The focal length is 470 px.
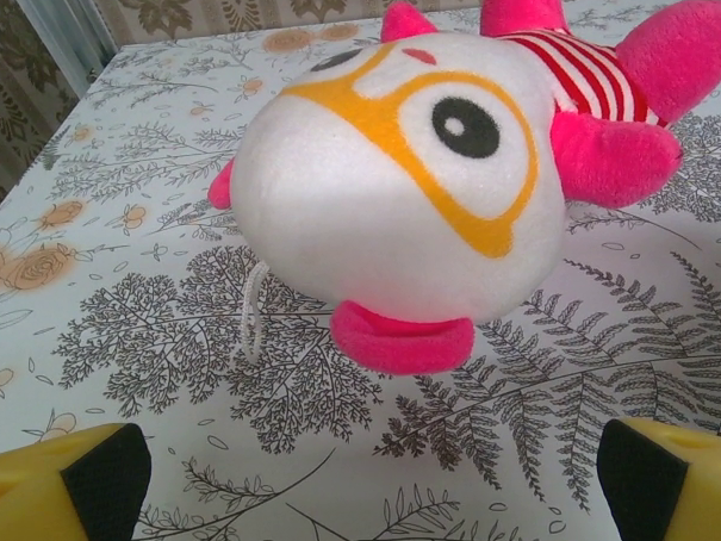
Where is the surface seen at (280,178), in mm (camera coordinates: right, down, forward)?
(-23, -27, 135)

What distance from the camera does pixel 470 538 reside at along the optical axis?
135 millimetres

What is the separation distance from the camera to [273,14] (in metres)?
0.41

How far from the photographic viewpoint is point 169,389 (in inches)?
7.01

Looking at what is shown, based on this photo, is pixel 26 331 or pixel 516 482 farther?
pixel 26 331

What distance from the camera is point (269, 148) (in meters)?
0.14

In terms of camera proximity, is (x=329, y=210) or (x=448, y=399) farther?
(x=448, y=399)

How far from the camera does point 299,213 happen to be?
0.13m

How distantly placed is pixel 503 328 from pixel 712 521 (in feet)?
0.38

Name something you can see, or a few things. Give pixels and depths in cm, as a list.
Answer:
- pink-and-white plush toy (430, 178): 12.4 cm

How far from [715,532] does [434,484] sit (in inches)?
3.58

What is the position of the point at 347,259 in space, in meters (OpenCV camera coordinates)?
(-0.004, -0.003, 0.130)

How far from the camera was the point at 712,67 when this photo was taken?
0.17 m

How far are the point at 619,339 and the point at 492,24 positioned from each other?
0.505 ft

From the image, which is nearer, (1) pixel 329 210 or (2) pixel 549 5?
(1) pixel 329 210

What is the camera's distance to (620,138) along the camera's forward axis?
149 mm

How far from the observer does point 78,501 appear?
2.90 inches

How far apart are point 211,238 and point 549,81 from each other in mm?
163
